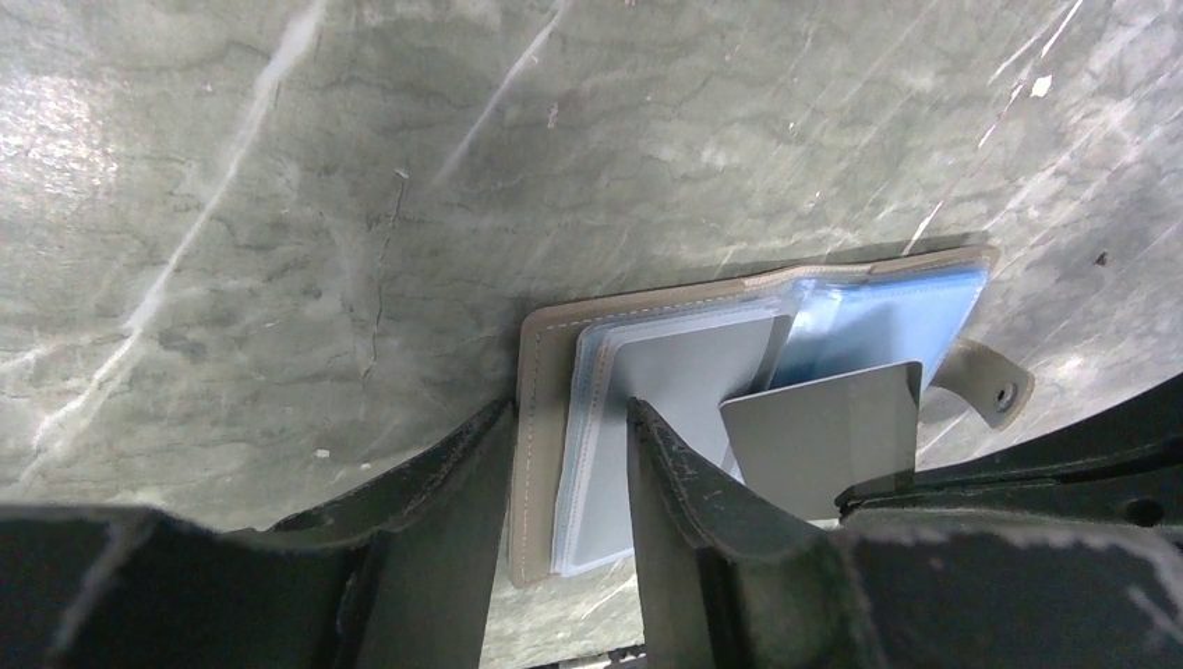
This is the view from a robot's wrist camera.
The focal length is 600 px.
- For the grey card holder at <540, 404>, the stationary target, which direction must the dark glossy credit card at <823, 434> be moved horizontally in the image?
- Left.
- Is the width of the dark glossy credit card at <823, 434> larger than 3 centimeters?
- Yes.
